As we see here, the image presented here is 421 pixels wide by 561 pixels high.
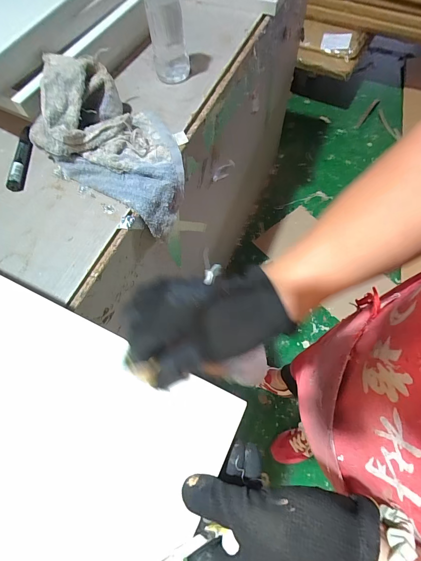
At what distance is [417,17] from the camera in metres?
1.183

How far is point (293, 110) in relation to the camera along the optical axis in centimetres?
156.4

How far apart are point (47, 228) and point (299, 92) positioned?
1.697 metres

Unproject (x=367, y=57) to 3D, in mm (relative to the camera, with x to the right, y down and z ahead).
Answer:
(836, -1191, 1597)

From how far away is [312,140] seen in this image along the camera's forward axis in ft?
4.940

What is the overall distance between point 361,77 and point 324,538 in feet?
7.054

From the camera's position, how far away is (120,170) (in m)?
0.471

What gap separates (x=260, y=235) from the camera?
1.315 metres

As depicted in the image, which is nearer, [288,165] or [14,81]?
[14,81]

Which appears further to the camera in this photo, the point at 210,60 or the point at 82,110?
the point at 210,60

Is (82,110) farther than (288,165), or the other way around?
(288,165)

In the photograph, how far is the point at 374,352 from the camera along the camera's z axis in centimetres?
24.5

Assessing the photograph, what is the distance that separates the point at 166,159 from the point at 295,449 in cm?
91.8

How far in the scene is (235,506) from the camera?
199mm

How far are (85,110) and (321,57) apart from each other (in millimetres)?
1354

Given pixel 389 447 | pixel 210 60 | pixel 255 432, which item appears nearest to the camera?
pixel 389 447

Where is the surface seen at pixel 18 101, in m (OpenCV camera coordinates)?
(-0.308, -0.288, 0.481)

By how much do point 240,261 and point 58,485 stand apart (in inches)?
38.07

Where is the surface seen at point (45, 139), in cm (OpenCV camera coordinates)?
(-25.6, -21.8, 46.4)

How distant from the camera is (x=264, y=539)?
0.182 meters

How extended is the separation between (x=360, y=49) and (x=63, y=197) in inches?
58.79

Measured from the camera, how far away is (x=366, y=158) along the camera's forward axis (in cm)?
145.1

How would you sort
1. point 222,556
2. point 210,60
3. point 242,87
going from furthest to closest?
point 242,87, point 210,60, point 222,556
